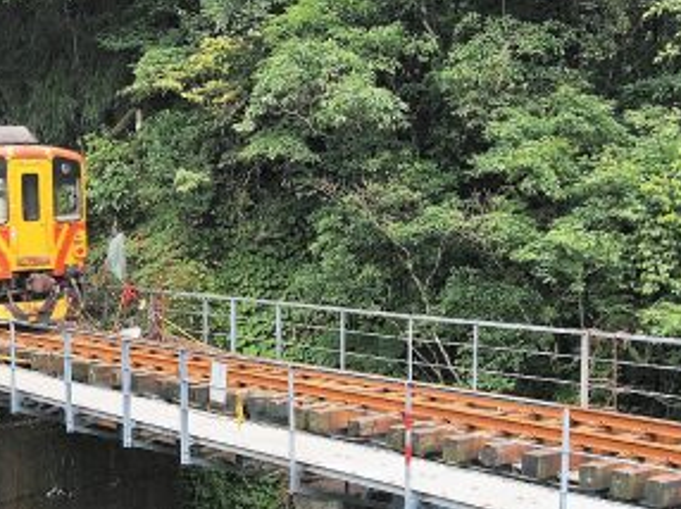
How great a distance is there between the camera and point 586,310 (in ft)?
42.5

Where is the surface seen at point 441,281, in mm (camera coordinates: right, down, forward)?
(1230, 339, 14123)

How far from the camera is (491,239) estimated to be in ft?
42.2

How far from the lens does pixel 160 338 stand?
616 inches

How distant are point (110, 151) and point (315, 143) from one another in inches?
193

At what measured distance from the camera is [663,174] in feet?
40.2

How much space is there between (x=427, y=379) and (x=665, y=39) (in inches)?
204

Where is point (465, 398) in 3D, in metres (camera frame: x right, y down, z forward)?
(1.17, 1.37, 10.86)

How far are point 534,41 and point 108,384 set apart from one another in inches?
259

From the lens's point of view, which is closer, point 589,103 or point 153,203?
point 589,103

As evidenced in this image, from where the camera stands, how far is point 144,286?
1715 centimetres

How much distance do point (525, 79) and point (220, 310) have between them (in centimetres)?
555

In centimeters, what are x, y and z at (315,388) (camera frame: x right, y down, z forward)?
(-26, 134, 1123)

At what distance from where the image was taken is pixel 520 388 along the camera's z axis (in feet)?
44.9

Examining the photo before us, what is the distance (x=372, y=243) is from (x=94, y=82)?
8522mm

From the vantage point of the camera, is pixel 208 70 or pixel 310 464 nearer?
pixel 310 464

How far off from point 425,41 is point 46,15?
9.13 metres

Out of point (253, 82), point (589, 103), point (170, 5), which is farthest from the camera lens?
point (170, 5)

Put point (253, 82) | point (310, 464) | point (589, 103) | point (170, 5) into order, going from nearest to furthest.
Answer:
point (310, 464) < point (589, 103) < point (253, 82) < point (170, 5)

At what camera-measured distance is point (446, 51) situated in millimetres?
15208

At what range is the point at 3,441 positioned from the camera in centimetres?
1180

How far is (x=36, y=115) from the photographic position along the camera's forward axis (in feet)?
69.8

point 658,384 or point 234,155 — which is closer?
point 658,384
